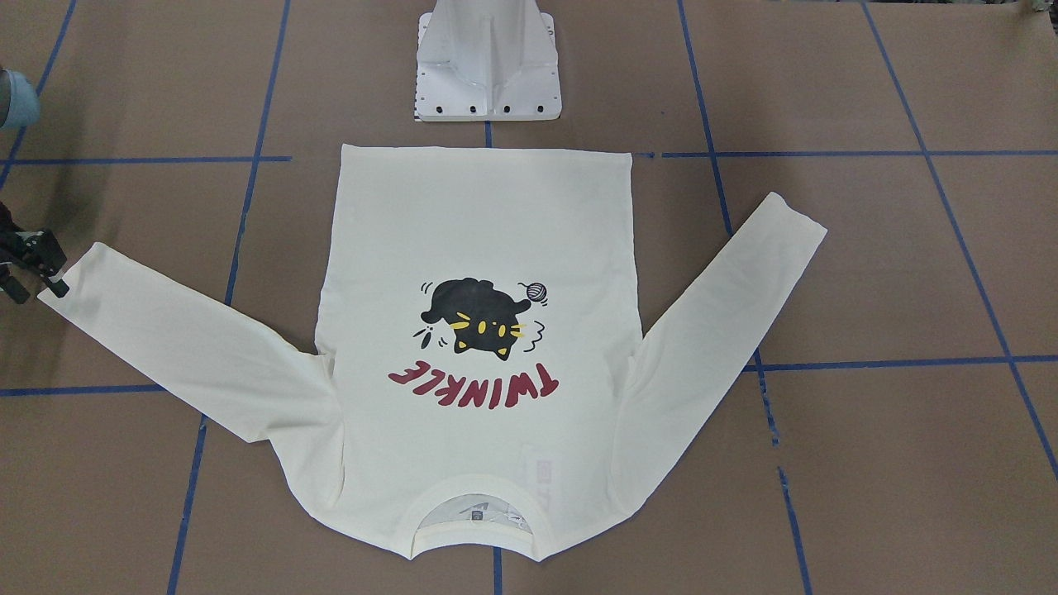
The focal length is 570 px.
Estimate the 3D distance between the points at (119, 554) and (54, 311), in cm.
37.7
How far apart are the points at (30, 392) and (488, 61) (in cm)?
83.8
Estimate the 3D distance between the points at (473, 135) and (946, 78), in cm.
94.0
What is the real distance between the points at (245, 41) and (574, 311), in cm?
81.8
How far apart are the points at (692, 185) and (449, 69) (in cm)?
49.5
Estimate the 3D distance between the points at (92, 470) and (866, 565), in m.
1.028
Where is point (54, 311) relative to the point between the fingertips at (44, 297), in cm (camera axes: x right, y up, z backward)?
0.4, -2.2, -1.3
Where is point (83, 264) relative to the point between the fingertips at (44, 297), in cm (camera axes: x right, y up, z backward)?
2.5, 4.9, -4.0
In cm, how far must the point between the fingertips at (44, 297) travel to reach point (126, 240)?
13.4
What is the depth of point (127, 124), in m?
0.986
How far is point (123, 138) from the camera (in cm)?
97.3
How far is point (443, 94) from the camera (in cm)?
103.3
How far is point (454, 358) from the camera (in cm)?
84.1
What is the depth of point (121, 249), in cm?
88.9
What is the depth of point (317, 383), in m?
0.809
